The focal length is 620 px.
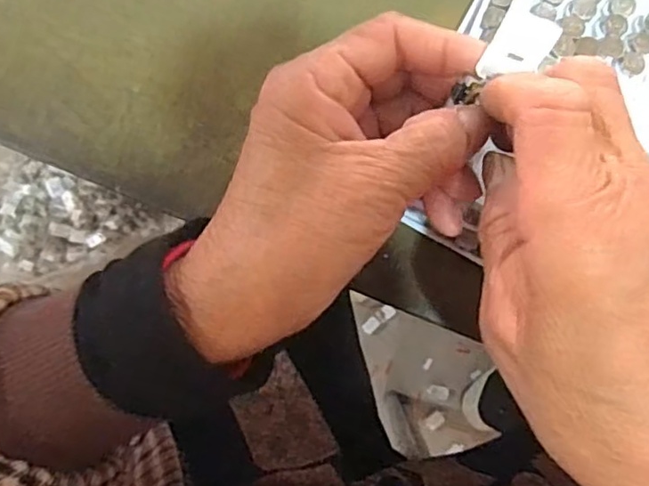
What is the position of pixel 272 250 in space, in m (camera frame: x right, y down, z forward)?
(-0.016, 0.001, 0.200)

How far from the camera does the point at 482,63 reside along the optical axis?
0.687 feet

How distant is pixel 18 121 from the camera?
29.8 cm

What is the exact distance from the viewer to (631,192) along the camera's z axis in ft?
0.531

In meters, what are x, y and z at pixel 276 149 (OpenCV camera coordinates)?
(-0.015, -0.031, 0.202)

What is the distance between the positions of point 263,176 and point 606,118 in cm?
10.8

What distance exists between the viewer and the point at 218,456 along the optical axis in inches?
16.13

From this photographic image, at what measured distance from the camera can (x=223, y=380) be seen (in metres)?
0.247

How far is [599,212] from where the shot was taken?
16.0cm

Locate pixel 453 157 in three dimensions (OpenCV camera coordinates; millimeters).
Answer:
(44, -29, 204)

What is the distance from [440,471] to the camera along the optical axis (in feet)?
1.386

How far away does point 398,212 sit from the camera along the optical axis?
0.203 meters

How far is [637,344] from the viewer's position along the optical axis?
0.546 ft
